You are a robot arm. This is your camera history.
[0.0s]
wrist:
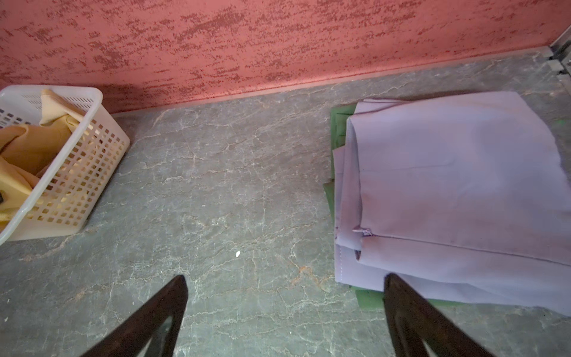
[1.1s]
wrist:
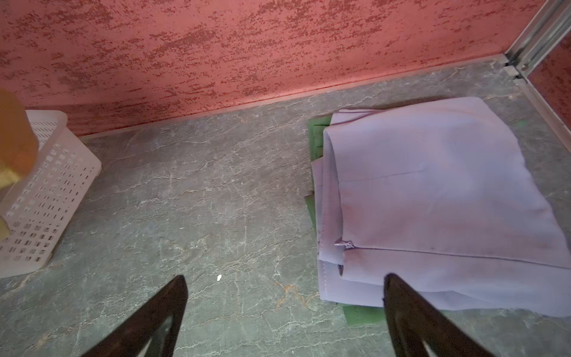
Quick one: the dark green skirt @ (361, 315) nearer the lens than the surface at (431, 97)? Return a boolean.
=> True
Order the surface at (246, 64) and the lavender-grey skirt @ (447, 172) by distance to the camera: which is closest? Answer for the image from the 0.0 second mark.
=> Of the two, the surface at (246, 64) and the lavender-grey skirt @ (447, 172), the one nearest the camera is the lavender-grey skirt @ (447, 172).
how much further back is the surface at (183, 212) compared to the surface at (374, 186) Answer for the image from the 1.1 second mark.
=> The depth of the surface at (183, 212) minus the depth of the surface at (374, 186) comes out to 9.6 cm.
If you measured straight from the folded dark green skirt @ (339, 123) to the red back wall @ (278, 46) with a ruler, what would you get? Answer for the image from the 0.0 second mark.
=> The folded dark green skirt @ (339, 123) and the red back wall @ (278, 46) are 16.7 cm apart.
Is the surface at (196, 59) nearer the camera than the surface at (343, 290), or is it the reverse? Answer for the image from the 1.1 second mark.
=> Looking at the surface at (196, 59) and the surface at (343, 290), what sits nearer the lens is the surface at (343, 290).
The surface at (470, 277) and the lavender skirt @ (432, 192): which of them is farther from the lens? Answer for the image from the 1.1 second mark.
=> Ranking the surface at (470, 277) and the lavender skirt @ (432, 192) by depth, the farther comes out as the lavender skirt @ (432, 192).
